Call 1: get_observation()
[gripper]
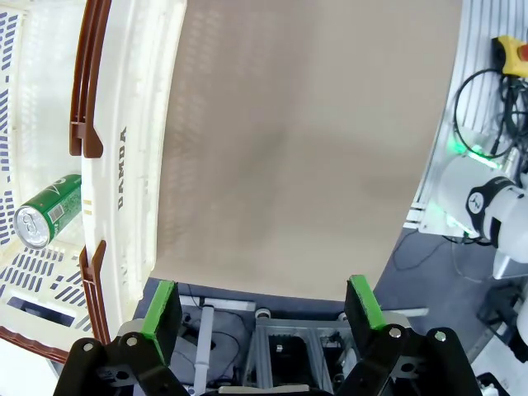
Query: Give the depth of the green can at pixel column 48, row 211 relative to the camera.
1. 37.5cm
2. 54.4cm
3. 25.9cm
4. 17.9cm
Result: 3
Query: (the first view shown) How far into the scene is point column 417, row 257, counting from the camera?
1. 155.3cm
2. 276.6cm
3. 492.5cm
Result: 1
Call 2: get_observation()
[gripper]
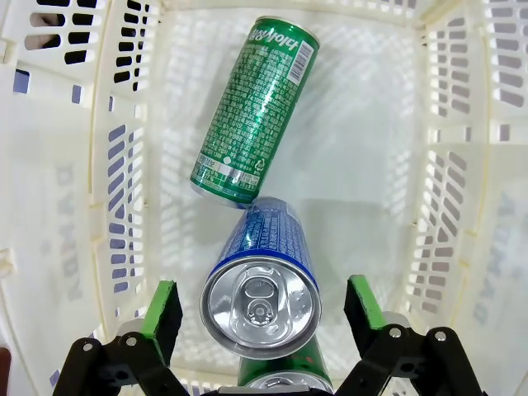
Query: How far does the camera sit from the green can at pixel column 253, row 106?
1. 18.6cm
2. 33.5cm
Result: 1
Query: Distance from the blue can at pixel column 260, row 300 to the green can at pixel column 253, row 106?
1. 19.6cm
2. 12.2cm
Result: 2
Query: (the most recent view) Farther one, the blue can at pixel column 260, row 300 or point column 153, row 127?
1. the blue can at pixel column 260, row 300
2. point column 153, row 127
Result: 2
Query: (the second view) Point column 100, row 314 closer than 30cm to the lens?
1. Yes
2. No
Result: 1
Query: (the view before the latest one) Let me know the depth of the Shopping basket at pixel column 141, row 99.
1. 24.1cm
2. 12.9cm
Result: 1
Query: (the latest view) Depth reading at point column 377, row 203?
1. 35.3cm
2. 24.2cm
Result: 2
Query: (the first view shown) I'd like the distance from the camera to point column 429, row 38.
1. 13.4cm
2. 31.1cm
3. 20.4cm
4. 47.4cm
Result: 2
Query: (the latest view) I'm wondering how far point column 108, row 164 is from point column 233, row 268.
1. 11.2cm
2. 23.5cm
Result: 1
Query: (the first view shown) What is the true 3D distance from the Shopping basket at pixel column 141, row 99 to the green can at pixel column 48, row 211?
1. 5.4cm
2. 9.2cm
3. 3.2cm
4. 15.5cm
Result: 4
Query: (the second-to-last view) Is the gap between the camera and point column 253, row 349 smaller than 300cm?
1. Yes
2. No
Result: 1
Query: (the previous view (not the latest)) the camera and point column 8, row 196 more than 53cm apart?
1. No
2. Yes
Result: 1
